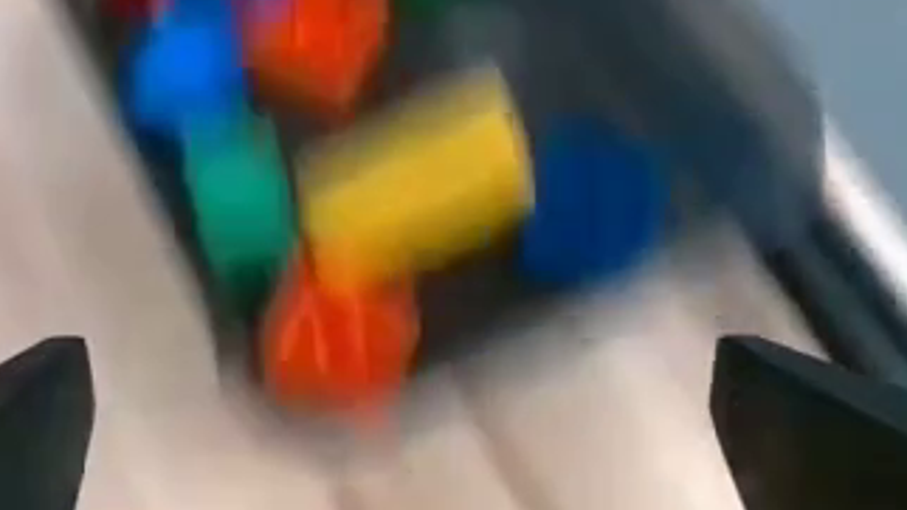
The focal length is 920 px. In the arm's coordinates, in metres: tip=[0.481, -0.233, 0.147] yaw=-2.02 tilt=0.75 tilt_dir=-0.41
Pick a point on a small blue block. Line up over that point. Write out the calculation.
Small blue block: at (595, 224)
Spot straight below the gripper: (389, 491)
Offset right in the image ≈ 0.055 m
Offset up in the image ≈ 0.064 m
Image right, in the arm's axes = (cos(yaw), sin(yaw)) = (cos(-2.02), sin(-2.02)) = (-0.434, -0.901)
Image up, in the arm's axes = (-sin(yaw), cos(yaw)) = (0.901, -0.434)
Move = offset right × image right + offset up × image up = 0.055 × (-0.434, -0.901) + 0.064 × (0.901, -0.434) = (0.034, -0.077) m
Target = tip + move = (0.481, -0.233) + (0.034, -0.077) = (0.515, -0.310) m
Distance to move = √(0.034² + (-0.077)²) = 0.084 m
Lined up before the move (within 0.02 m)? 0.084 ≥ 0.02, so no
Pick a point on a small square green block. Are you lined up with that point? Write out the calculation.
Small square green block: at (238, 181)
Spot straight below the gripper: (389, 491)
Offset right in the image ≈ -0.038 m
Offset up in the image ≈ 0.073 m
Image right, in the arm's axes = (cos(yaw), sin(yaw)) = (cos(-2.02), sin(-2.02)) = (-0.434, -0.901)
Image up, in the arm's axes = (-sin(yaw), cos(yaw)) = (0.901, -0.434)
Move = offset right × image right + offset up × image up = -0.038 × (-0.434, -0.901) + 0.073 × (0.901, -0.434) = (0.082, 0.003) m
Target = tip + move = (0.481, -0.233) + (0.082, 0.003) = (0.563, -0.230) m
Distance to move = √(0.082² + 0.003²) = 0.082 m
Lined up (within 0.02 m)? 0.082 ≥ 0.02, so no
